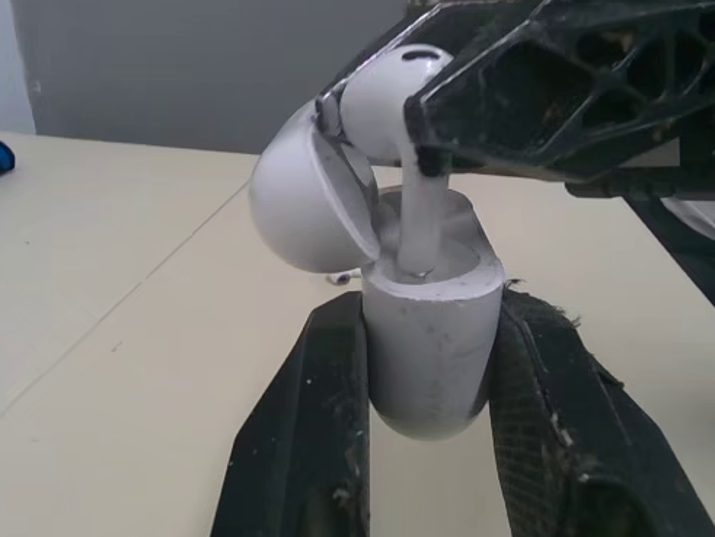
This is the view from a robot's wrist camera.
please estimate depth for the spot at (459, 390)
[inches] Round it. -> About 3 in from the camera.
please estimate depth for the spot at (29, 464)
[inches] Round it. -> About 10 in from the camera.
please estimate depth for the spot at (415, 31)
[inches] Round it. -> About 3 in from the camera.
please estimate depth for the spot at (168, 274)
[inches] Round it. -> About 16 in from the camera.
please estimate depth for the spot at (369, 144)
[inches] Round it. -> About 3 in from the camera.
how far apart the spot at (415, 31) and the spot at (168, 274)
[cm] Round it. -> approx 37 cm
